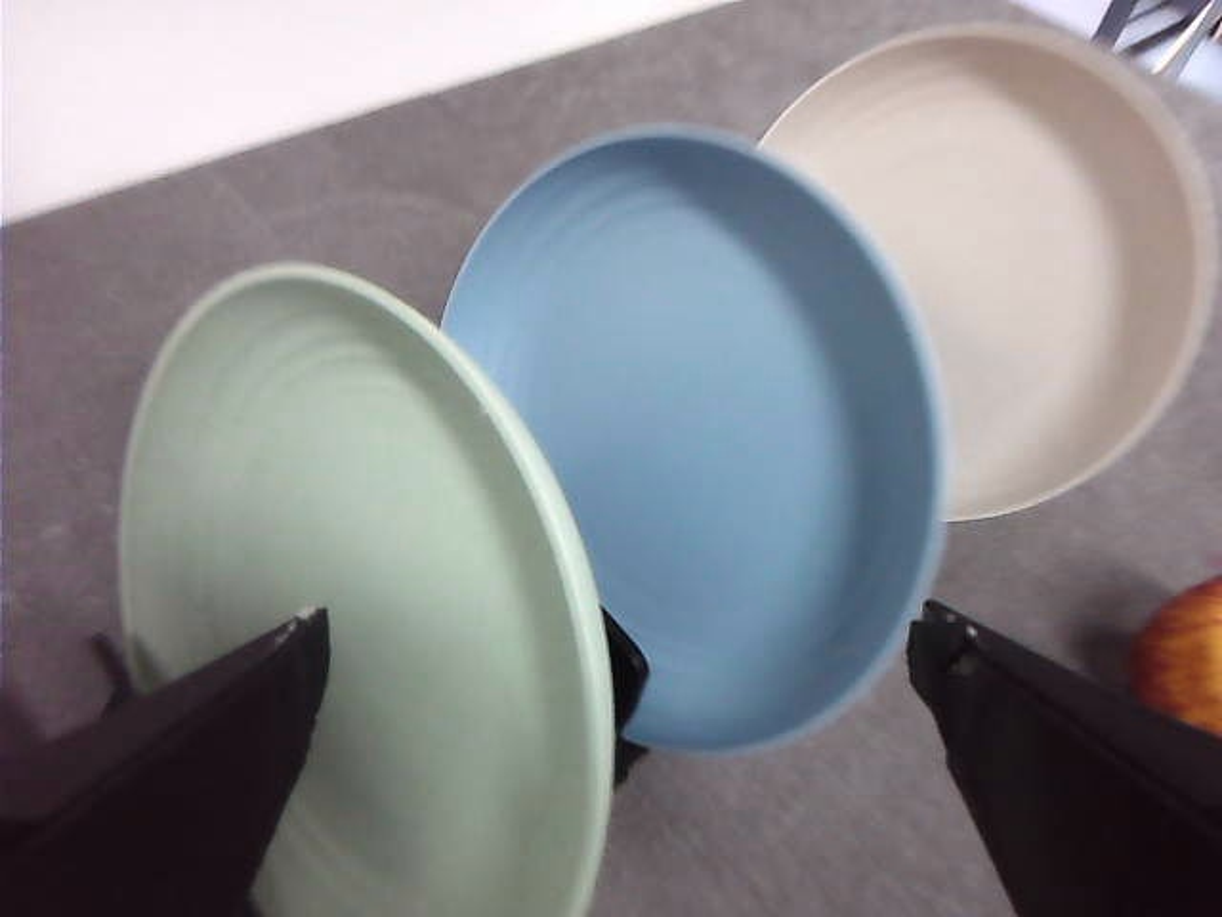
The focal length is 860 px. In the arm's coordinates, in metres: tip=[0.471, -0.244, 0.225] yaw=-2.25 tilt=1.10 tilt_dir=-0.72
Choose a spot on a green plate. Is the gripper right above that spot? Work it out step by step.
Green plate: pixel (325, 457)
Where the gripper would land: (599, 802)
Error right in the picture ≈ -0.082 m
Error up in the picture ≈ 0.101 m
Picture right, in the arm's axes = (cos(yaw), sin(yaw)) = (cos(-2.25), sin(-2.25)) = (-0.628, -0.778)
Picture up, in the arm's axes = (-sin(yaw), cos(yaw)) = (0.778, -0.628)
Move = error right * picture right + error up * picture up = -0.082 * (-0.628, -0.778) + 0.101 * (0.778, -0.628) = (0.130, 0.000) m
Goal = tip + move = (0.471, -0.244) + (0.130, 0.000) = (0.601, -0.244) m
Distance to move = sqrt(0.130^2 + 0.000^2) = 0.130 m
Lined up (within 0.02 m)? 0.130 >= 0.02, so no
